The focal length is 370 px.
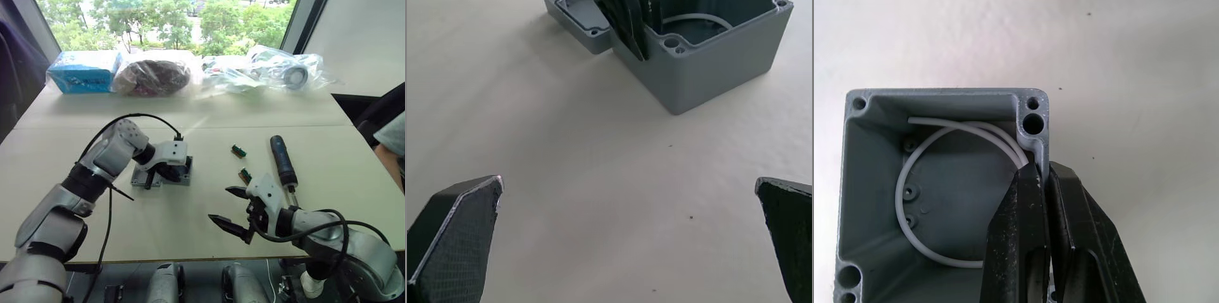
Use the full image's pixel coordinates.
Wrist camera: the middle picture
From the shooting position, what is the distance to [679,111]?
0.207 metres

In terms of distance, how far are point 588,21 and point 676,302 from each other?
0.204 m

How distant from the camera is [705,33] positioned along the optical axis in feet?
0.785

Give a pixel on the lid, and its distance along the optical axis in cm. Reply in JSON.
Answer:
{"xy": [575, 7], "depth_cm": 28.3}

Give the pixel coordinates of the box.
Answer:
(710, 28)

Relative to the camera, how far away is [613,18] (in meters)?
0.206

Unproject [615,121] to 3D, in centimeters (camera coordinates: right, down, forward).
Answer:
(0.3, -1.7, 21.3)

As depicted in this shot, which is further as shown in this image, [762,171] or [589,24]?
[589,24]

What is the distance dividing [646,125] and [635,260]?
0.259 feet

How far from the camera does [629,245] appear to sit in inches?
6.42

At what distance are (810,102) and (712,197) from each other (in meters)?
0.081

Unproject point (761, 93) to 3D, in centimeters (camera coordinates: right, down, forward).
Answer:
(8.5, -3.2, 21.1)

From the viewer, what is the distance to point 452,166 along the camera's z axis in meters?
0.211

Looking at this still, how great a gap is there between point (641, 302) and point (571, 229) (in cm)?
4.6

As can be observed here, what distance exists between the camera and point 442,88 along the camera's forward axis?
0.256 m

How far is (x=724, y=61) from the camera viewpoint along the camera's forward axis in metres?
0.197

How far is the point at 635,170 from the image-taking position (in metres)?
0.189

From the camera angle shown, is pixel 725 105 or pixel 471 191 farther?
pixel 725 105
